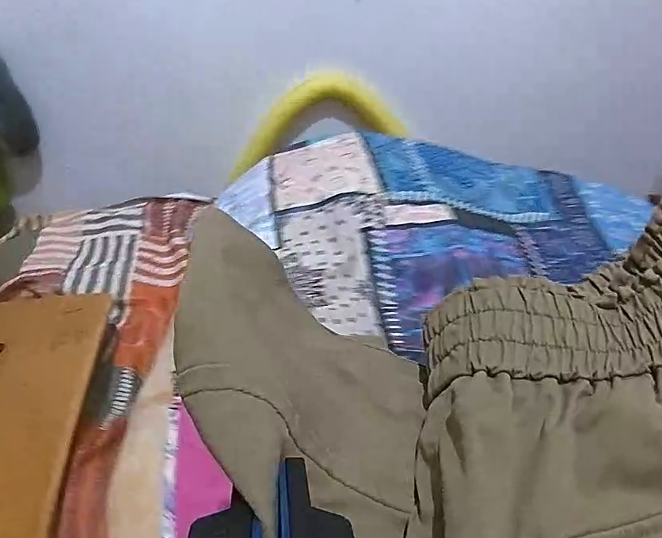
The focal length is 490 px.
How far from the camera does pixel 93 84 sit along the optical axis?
1.185 meters

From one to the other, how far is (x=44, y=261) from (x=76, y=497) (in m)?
0.450

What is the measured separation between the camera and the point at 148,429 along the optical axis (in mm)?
383

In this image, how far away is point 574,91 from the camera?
53.14 inches

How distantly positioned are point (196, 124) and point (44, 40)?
0.518 meters

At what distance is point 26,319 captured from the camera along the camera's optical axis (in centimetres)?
52.7

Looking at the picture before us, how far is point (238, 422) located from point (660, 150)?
1.937 metres

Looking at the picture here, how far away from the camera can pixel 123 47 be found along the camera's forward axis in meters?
1.147

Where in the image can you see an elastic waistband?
(609, 308)

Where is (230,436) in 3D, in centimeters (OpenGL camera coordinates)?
(-2.1, -3.5, -9.6)

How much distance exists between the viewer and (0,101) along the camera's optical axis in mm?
1057

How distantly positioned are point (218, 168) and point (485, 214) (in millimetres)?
976

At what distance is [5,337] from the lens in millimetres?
498

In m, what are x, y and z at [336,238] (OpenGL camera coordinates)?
(0.007, 0.034, -0.551)

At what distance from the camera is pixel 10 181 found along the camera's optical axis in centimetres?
128.7

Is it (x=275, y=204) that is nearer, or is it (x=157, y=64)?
(x=275, y=204)

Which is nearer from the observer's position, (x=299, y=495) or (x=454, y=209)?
(x=299, y=495)

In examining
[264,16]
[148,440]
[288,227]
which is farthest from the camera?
[264,16]
